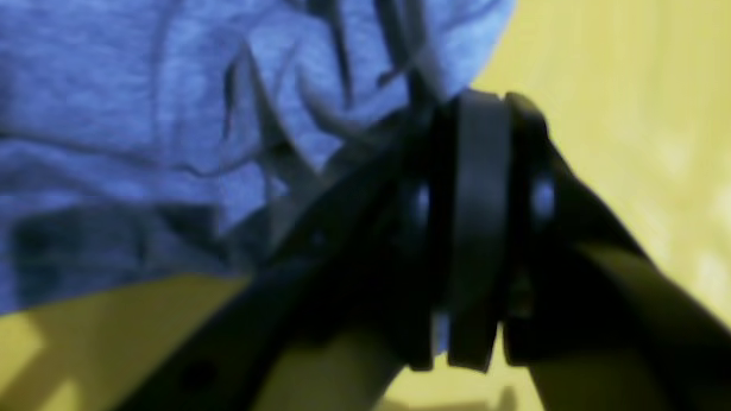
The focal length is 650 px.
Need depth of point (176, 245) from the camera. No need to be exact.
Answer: approx. 6 inches
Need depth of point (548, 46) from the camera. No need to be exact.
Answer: approx. 8 inches
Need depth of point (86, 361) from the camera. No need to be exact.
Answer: approx. 7 inches
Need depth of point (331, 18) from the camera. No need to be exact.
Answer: approx. 6 inches
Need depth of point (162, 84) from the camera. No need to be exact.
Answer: approx. 6 inches
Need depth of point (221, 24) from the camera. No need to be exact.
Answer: approx. 7 inches
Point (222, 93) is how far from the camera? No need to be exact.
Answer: approx. 7 inches
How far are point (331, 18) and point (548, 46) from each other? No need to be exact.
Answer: approx. 3 inches
